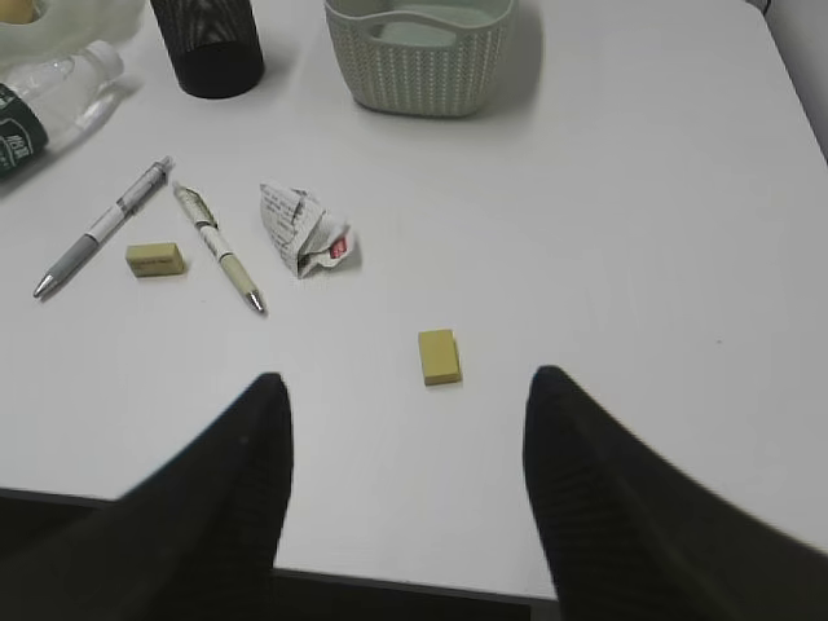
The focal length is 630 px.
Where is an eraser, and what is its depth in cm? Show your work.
Position in the image: (439, 356)
Edge pixels: (436, 330), (443, 384)
Apparent size = √((443 − 436)² + (384 − 330)²) = 54 px
Actual size ≈ 3.4 cm
Distance from the camera = focal length × actual size ÷ apparent size = 630 × 3.4 ÷ 54 = 39.7 cm
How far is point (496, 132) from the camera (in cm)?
52.2
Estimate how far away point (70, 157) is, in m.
0.512
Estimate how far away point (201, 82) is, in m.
0.548
